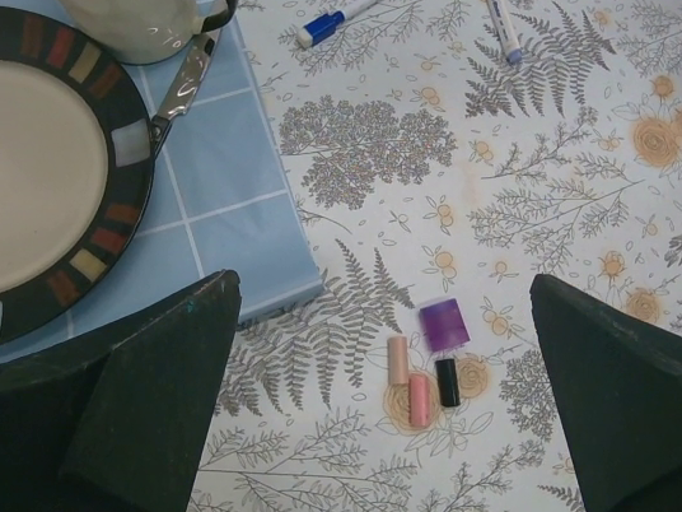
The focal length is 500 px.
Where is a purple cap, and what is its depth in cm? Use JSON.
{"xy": [444, 326], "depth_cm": 33.0}
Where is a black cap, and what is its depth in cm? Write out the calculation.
Pixel: (447, 381)
Edge pixels: (444, 360), (451, 407)
Size in pixels = √((451 - 444)² + (407 - 360)²) = 48 px
Real size ≈ 3.0 cm
Distance from the camera = focal length × real size / size in pixels = 500 × 3.0 / 48 = 31.2 cm
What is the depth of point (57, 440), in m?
0.069
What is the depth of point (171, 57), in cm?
36.1
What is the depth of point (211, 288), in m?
0.128
